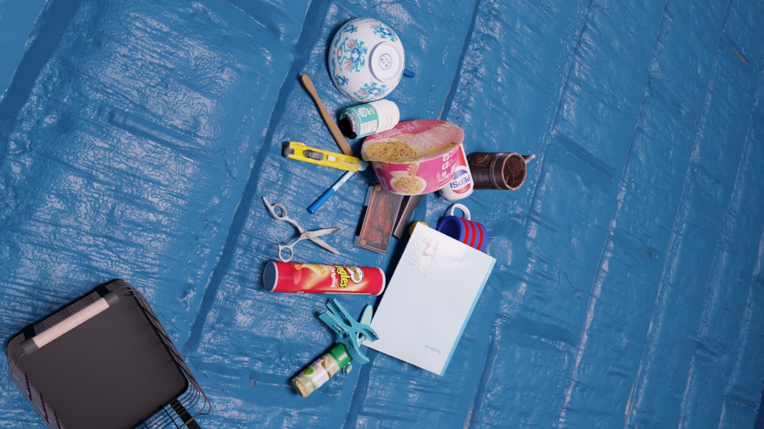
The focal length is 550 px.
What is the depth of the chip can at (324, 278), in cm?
94.1
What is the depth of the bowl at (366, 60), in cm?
93.5
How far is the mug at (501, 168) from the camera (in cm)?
113.0
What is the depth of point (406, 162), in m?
0.93
